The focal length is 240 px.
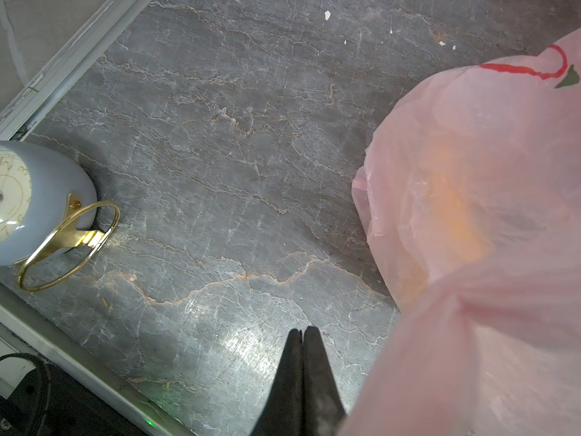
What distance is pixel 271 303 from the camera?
0.227m

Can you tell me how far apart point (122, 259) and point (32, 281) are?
7.2cm

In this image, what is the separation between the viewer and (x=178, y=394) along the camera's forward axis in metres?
0.218

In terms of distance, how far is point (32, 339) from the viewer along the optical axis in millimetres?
217

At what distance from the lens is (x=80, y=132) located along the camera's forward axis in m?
0.237

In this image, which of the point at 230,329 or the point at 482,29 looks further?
the point at 482,29

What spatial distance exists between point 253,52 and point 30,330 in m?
0.307

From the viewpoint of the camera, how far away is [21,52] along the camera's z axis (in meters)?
0.271

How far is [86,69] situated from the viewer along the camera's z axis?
0.799 feet

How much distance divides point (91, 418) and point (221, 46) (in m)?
0.327

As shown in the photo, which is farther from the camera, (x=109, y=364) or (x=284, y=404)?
(x=109, y=364)

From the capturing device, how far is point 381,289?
0.231 m

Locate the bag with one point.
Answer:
(503,189)

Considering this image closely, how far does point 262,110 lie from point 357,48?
0.123 m

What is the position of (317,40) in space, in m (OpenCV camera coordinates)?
(0.029, -0.177, 0.253)

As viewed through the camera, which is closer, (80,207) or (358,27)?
(80,207)

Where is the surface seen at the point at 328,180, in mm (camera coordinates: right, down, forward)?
(39, -35, 240)

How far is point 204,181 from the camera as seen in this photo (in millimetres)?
236

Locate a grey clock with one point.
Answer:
(13, 200)
